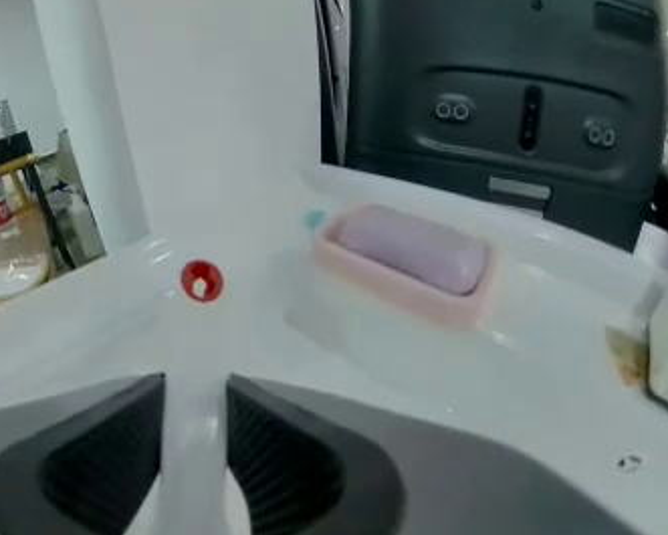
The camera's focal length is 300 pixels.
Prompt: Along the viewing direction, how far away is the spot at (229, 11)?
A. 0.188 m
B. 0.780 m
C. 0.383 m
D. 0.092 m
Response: A. 0.188 m

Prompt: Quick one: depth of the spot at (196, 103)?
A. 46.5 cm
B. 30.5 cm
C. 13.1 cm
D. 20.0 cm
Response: D. 20.0 cm

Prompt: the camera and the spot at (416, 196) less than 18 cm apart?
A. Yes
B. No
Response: B. No

